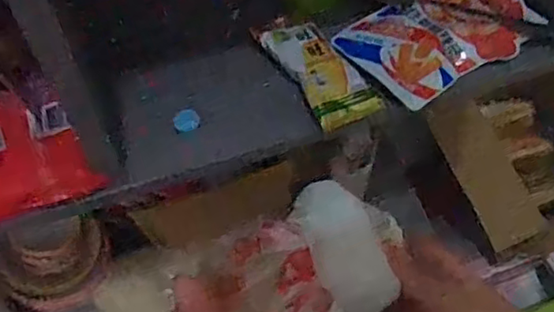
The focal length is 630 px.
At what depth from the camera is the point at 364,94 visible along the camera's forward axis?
48.7 cm

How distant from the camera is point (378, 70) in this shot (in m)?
0.487

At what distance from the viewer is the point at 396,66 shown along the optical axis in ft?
1.609

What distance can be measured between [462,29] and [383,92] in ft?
0.289

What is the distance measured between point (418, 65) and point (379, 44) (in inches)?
1.42

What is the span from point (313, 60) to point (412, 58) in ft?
0.254

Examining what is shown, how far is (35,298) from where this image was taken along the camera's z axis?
32.23 inches

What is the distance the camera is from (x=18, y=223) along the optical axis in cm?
78.9

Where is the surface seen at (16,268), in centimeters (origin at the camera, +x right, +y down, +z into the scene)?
(-32.3, 14.1, 79.6)

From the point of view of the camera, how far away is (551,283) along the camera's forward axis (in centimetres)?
122.0

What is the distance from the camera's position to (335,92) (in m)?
0.478

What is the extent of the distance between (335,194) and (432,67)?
0.827ft

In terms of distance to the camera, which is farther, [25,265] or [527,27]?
[25,265]

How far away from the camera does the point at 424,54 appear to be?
49.1 cm

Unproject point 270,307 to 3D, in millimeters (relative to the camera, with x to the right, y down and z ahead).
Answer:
(-3, 63, 258)

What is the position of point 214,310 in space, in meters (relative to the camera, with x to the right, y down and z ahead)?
(-0.025, 0.063, 0.255)

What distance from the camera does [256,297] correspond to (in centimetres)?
25.8

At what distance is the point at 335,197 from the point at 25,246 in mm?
638

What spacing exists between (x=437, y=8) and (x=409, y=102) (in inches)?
3.86

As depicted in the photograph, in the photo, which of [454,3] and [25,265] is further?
[25,265]
